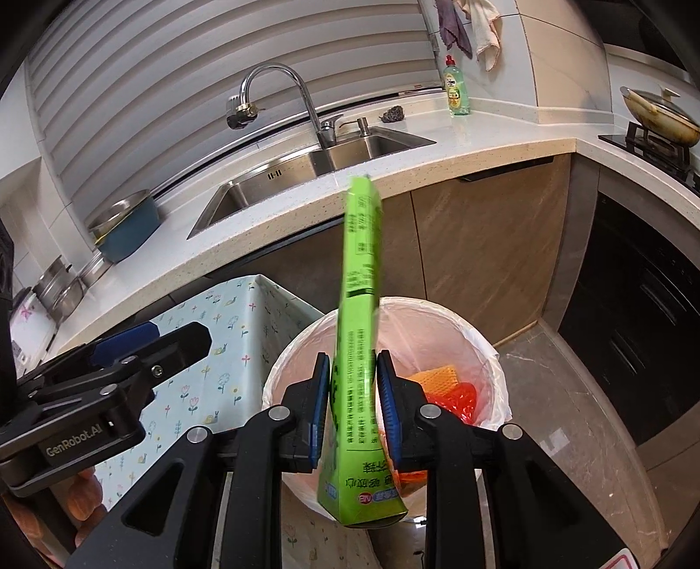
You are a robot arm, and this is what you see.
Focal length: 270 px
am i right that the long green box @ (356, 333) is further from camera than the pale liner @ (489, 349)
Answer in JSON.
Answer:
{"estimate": false}
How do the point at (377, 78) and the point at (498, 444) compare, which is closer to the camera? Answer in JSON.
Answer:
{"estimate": "point at (498, 444)"}
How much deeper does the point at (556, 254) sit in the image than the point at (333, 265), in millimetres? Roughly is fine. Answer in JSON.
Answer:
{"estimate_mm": 168}
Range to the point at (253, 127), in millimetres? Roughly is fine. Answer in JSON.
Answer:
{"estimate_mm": 787}
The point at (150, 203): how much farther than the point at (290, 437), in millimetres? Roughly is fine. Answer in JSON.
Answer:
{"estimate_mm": 606}
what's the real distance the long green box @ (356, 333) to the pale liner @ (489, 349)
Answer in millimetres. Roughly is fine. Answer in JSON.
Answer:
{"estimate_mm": 199}
